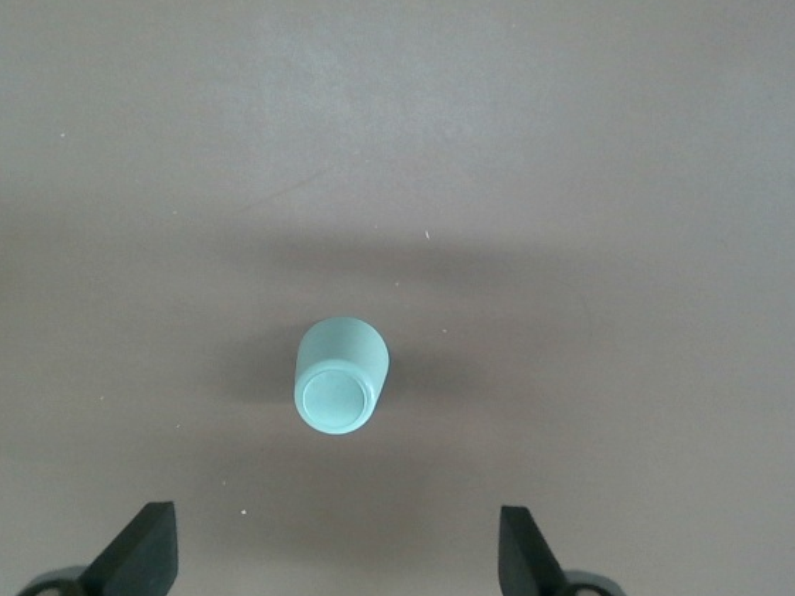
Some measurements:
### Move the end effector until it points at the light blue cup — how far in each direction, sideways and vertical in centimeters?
1.3 centimetres to the left and 0.9 centimetres up.

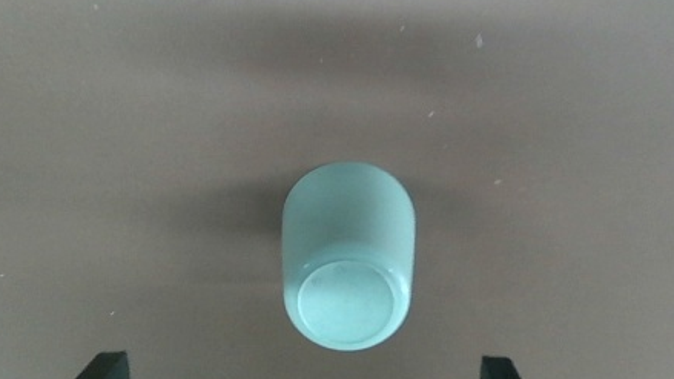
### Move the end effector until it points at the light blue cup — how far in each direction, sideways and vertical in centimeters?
1.1 centimetres to the right and 1.8 centimetres up.

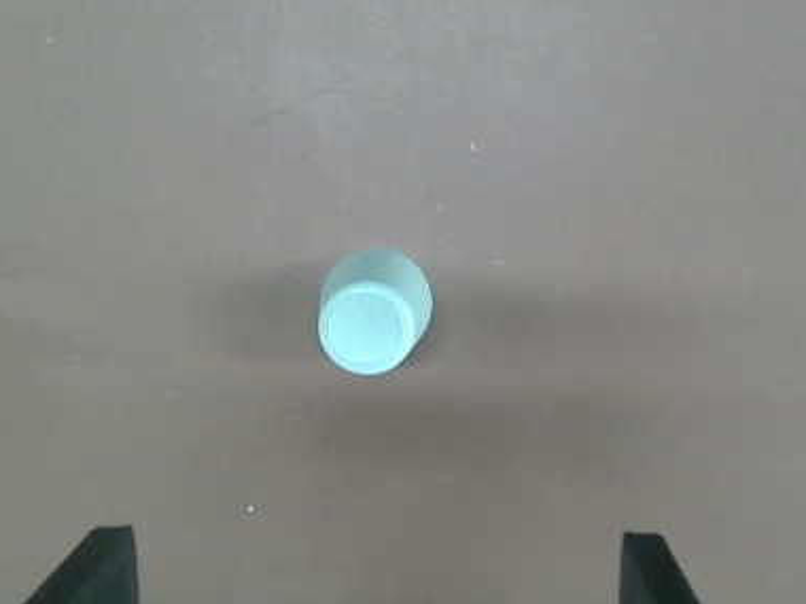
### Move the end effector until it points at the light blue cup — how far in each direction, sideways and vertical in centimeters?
2.3 centimetres to the left and 0.1 centimetres up.

